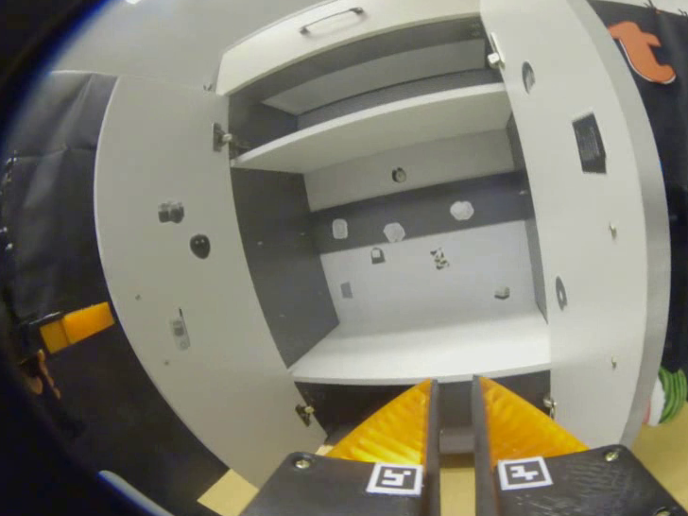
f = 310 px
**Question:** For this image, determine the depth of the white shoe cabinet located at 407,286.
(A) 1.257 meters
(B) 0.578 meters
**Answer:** B

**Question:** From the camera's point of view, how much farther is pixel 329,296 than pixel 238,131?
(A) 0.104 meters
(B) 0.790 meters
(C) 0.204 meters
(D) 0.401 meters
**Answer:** C

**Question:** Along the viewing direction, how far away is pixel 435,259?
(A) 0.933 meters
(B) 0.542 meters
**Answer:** B

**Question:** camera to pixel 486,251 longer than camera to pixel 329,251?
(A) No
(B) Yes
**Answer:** A

